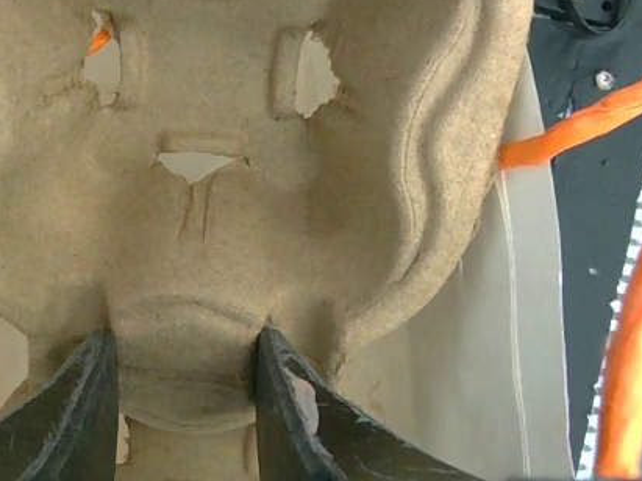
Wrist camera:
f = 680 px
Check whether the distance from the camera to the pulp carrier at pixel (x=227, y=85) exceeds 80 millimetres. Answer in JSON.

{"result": true}

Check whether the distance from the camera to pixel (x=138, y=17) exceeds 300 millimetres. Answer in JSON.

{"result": false}

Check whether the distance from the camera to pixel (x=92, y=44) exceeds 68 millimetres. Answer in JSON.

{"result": true}

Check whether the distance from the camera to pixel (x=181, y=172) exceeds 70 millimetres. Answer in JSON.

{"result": true}

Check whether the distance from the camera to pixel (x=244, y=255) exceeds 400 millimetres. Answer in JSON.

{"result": false}

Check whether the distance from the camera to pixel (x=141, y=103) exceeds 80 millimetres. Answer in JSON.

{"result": true}

